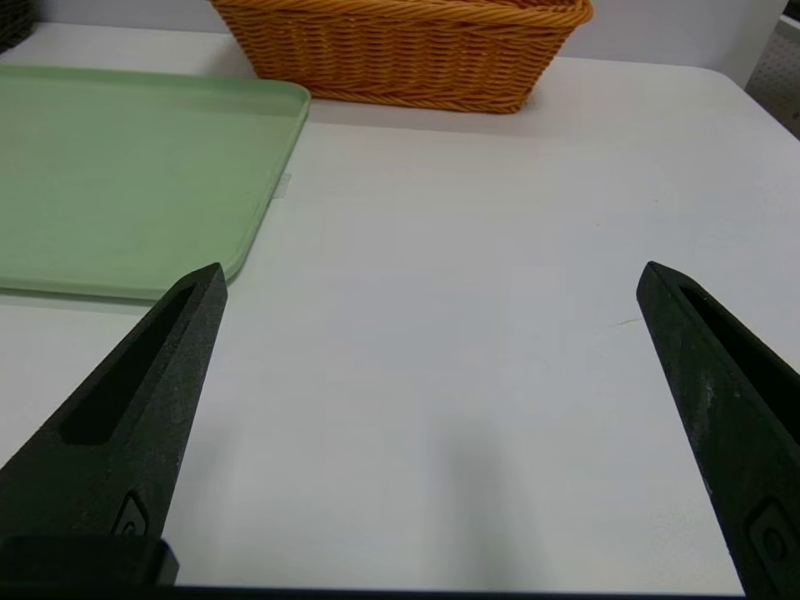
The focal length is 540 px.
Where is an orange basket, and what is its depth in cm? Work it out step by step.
Pixel: (455, 55)
Endpoints: (247, 56), (552, 56)
Span in pixels = 552 - 247 = 305 px
Real span ≈ 23.6 cm
Depth = focal length × real span / span in pixels = 540 × 23.6 / 305 = 41.8 cm
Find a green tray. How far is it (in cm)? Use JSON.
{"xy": [47, 177], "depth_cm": 34.2}
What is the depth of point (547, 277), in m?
0.292
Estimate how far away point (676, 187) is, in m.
0.371
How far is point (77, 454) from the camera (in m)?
0.069
